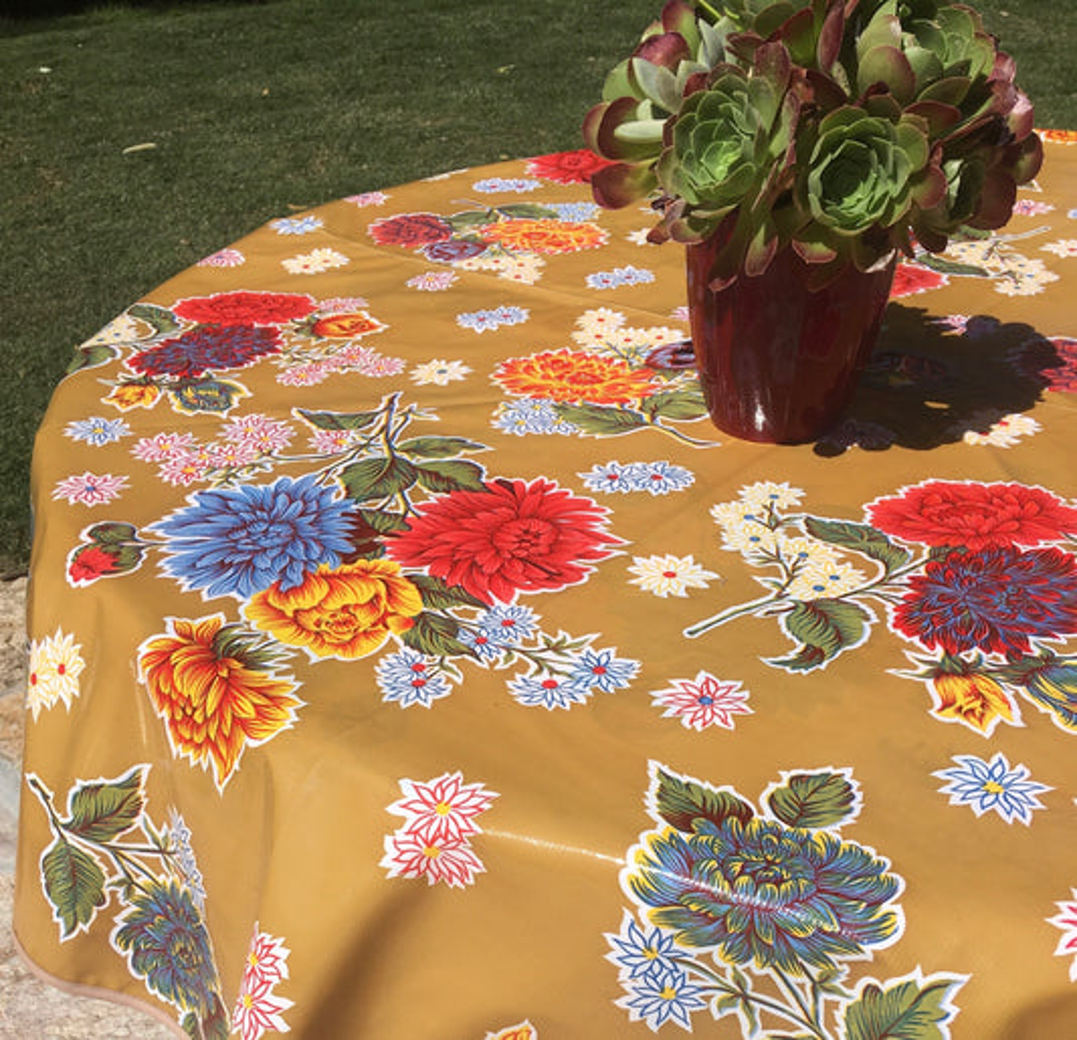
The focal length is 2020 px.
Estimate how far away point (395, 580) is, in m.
1.35
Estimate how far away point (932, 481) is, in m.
1.46
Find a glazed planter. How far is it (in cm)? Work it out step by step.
Location: (780, 344)
Opposite edges: (698, 368), (882, 316)
Span in pixels = sqrt((882 - 698)**2 + (368 - 316)**2) = 191 px
Physical span ~ 14.0 cm
Distance from the camera = focal length * physical span / span in pixels = 2020 * 14.0 / 191 = 148.1 cm
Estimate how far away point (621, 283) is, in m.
1.88
